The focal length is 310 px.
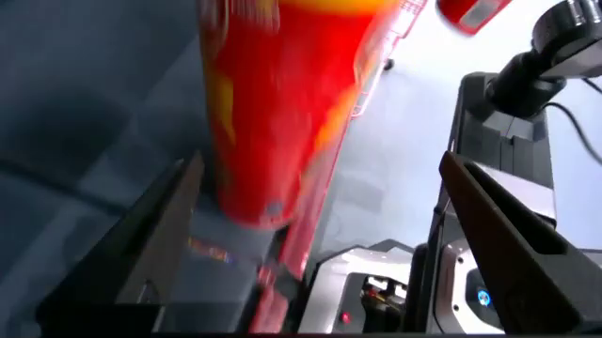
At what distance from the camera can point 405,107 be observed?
62.86 inches

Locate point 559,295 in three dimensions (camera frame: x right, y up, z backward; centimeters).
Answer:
(5.9, -2.7, -7.0)

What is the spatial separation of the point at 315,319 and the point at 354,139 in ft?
2.730

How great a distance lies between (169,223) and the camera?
0.308ft

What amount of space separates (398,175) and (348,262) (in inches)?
23.84

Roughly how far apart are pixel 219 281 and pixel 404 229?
1226 mm

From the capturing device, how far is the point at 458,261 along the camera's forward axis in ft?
1.279

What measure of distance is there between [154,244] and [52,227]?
0.155 meters

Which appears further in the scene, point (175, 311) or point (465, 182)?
point (175, 311)

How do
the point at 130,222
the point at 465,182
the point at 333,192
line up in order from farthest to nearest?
the point at 333,192
the point at 465,182
the point at 130,222

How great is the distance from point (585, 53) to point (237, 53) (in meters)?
0.475

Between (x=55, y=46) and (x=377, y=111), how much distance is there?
143.4cm

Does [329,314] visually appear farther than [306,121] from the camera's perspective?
Yes

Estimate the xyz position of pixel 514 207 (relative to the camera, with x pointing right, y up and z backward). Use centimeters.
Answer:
(6.7, -0.9, -9.6)

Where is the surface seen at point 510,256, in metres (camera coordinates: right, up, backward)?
(0.059, -0.022, -0.087)

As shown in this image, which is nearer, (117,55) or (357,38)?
(357,38)

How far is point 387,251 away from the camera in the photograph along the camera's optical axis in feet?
3.337

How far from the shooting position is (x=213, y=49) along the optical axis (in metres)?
0.103

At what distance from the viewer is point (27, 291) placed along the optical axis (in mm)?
174

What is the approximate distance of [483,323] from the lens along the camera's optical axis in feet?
1.182

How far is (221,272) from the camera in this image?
7.69 inches

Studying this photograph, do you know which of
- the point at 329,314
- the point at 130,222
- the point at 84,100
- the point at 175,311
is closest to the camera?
the point at 130,222

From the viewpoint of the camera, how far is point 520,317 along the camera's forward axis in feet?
0.273
